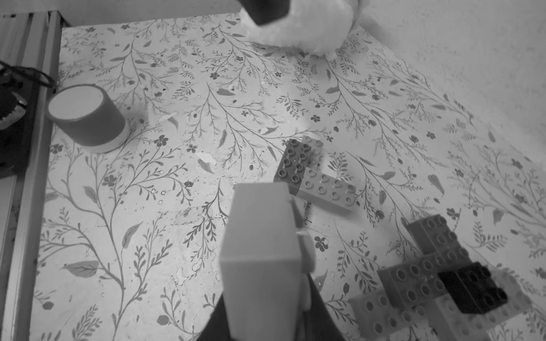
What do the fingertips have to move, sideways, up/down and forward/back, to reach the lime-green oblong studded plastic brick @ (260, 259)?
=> Approximately 0.003 m left, 0.043 m up and 0.026 m back.
